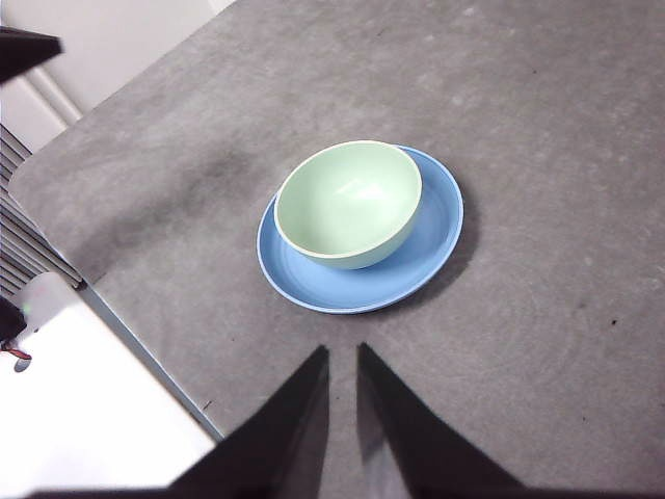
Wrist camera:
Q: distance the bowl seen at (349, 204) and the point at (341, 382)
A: Approx. 18.0cm
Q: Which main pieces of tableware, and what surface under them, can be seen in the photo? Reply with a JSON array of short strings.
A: ["pale green bowl", "blue plate", "grey tabletop"]
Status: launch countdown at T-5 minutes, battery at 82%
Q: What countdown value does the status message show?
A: T-5 minutes
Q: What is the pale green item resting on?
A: It is resting on a blue plate.
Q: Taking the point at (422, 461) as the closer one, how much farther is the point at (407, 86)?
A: Approx. 50.9cm
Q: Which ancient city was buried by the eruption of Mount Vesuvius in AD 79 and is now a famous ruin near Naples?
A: Pompeii
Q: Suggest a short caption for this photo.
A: Tableware stacked on a grey surface
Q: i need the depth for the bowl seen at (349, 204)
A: Approx. 47.4cm
